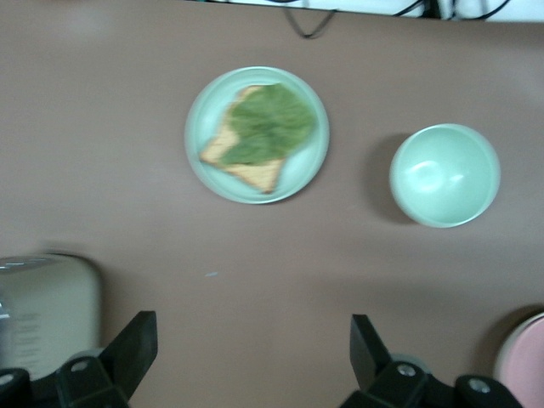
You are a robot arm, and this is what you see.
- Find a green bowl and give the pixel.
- (445, 174)
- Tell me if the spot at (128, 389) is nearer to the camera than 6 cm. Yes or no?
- No
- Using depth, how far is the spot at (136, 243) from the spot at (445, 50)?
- 54.8 cm
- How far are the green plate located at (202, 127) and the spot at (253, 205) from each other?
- 13.7 cm
